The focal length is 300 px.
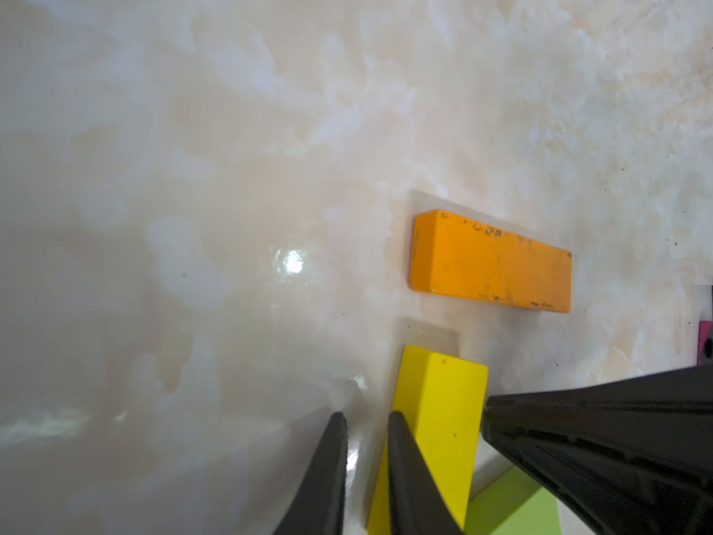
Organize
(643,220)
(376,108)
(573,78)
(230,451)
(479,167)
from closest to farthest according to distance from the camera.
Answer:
(230,451), (376,108), (479,167), (573,78), (643,220)

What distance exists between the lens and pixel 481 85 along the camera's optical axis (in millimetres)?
136

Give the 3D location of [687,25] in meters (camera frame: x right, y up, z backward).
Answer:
(0.323, 0.221, -0.272)

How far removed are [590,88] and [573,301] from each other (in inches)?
5.09

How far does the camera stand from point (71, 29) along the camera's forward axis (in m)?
0.073

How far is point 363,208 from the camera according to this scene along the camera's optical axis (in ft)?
0.347

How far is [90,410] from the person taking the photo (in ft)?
0.237

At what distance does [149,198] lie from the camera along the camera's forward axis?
7.8 centimetres

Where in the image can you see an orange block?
(491,262)

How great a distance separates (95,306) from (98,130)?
0.040m

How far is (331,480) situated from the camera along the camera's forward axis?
6.9 cm

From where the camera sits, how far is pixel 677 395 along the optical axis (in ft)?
0.292

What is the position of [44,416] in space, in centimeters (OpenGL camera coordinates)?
(-6.8, -3.1, -6.9)

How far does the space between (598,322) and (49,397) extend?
239 mm

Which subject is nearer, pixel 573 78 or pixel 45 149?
pixel 45 149

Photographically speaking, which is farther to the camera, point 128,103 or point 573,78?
point 573,78

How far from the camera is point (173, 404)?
7.9 cm

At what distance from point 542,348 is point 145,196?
173 mm
